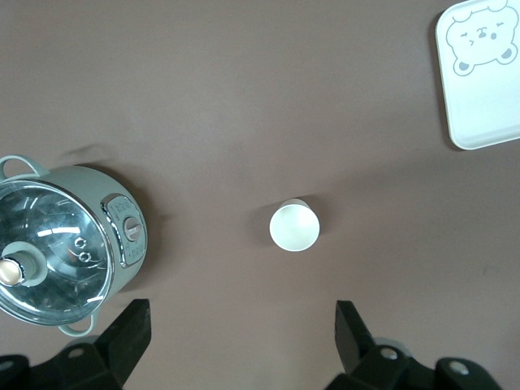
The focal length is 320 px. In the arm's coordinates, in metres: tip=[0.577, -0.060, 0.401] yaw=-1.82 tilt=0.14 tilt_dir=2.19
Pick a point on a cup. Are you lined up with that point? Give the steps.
Cup: pixel (295, 223)
Going straight down, the gripper lands at: (277, 189)
Error right in the image ≈ 0.031 m
Error up in the image ≈ -0.041 m
Image right, in the arm's axes = (cos(yaw), sin(yaw)) = (cos(-1.82), sin(-1.82)) = (-0.247, -0.969)
Image up, in the arm's axes = (-sin(yaw), cos(yaw)) = (0.969, -0.247)
Move = error right × image right + error up × image up = 0.031 × (-0.247, -0.969) + (-0.041) × (0.969, -0.247) = (-0.047, -0.020) m
New position = tip + move = (0.577, -0.060) + (-0.047, -0.020) = (0.530, -0.080) m
Length of the move = √((-0.047)² + (-0.020)²) = 0.051 m
Lined up (within 0.02 m)? 0.051 ≥ 0.02, so no
